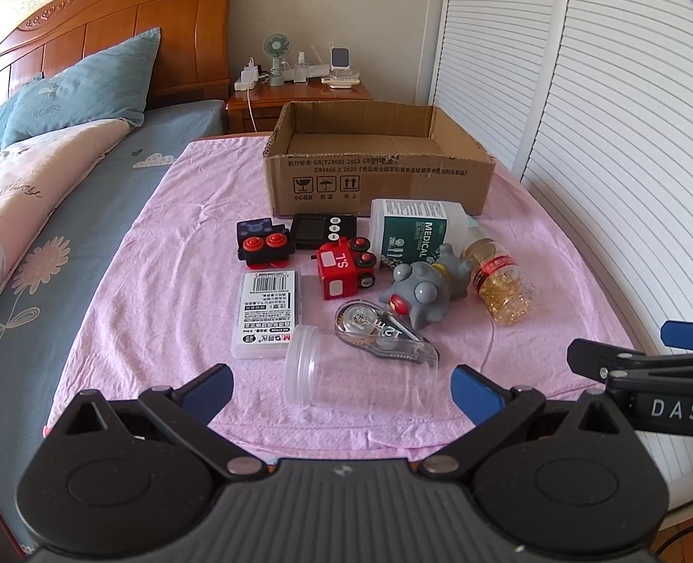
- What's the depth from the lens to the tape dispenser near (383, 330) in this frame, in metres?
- 0.252 m
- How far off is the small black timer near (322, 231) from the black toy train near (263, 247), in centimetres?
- 7.1 cm
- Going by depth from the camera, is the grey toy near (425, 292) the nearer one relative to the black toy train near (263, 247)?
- Yes
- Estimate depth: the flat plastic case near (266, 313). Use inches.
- 10.2 in
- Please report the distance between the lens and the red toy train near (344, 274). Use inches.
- 10.7 in
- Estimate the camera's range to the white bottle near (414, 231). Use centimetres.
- 27.8 cm
